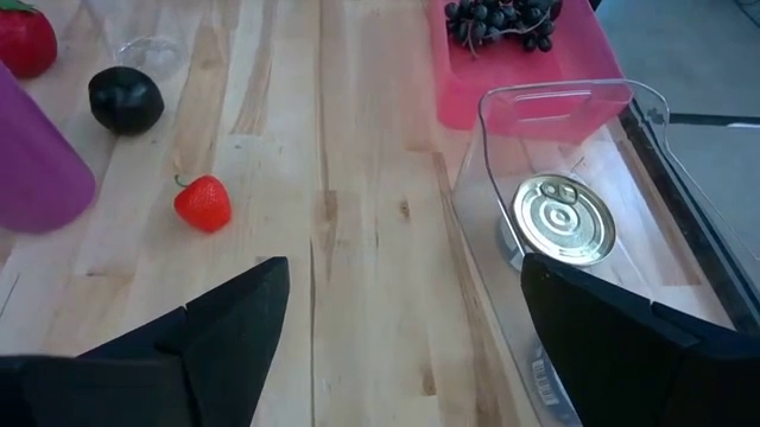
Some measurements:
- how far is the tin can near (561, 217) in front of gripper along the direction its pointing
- About 19.5 cm
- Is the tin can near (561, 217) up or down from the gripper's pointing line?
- Down
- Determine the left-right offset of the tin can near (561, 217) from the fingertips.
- Right 13.8 cm
